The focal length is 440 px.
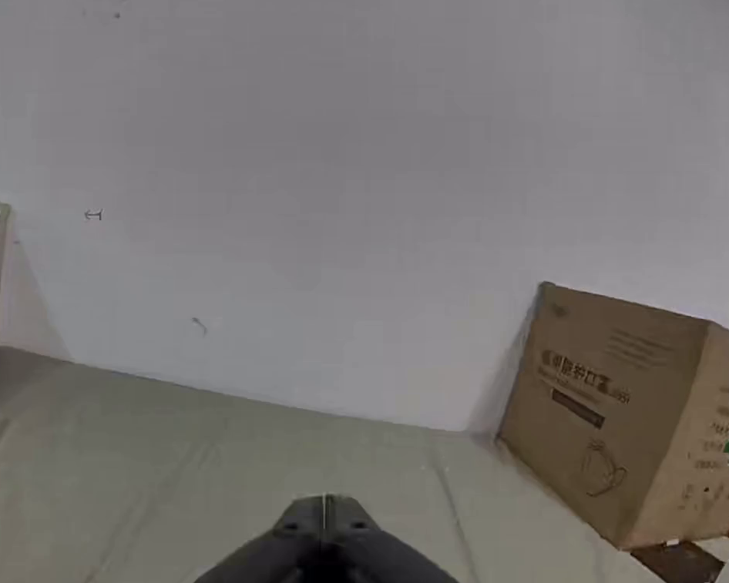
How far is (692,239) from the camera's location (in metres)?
1.401

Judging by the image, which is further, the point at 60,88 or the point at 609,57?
the point at 609,57

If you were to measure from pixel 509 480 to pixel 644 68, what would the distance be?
4.792 feet

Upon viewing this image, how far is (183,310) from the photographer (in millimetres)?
1042

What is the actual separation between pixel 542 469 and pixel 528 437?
4.60 inches

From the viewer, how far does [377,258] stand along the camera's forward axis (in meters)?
1.139

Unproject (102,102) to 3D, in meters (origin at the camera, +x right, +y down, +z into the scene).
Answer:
(-0.653, -0.498, 0.924)

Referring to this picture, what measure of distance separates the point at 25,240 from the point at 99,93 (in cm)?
43.4

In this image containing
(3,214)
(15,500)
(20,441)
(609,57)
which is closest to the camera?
(15,500)

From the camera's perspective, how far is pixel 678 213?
136.7 centimetres

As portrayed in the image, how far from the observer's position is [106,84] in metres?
0.918

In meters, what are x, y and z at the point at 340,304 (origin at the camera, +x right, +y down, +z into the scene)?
(-0.060, 0.034, 1.133)

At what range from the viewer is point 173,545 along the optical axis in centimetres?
47.0

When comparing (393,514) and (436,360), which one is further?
(436,360)

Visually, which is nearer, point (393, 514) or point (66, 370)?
point (393, 514)

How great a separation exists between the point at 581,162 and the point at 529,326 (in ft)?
1.773

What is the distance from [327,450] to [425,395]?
41.3 cm

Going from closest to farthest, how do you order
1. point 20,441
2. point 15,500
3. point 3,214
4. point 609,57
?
point 15,500
point 20,441
point 3,214
point 609,57

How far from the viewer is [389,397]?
1.197 metres

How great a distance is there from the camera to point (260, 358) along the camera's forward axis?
3.612 ft

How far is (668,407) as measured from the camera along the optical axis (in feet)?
2.395

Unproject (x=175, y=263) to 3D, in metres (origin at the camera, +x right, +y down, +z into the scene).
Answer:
(-0.469, -0.074, 1.023)

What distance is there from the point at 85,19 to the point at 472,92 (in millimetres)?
1080
